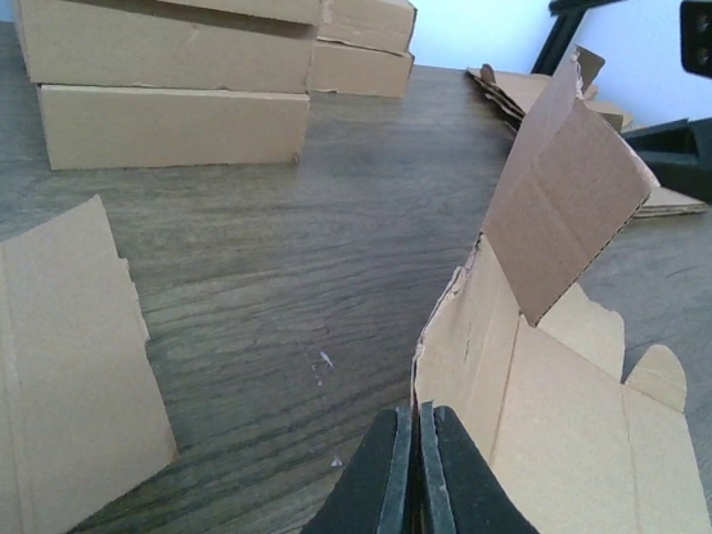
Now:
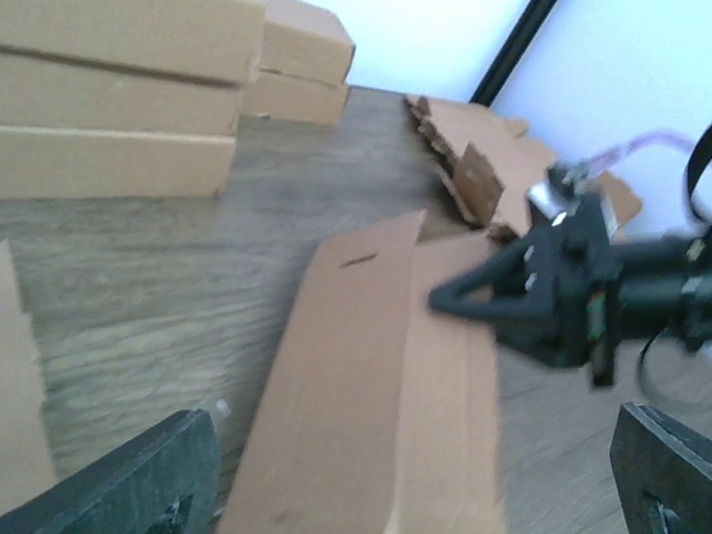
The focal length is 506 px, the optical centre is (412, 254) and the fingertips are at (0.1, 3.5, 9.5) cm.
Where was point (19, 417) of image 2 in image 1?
[125, 358]
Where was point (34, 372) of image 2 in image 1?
[135, 314]
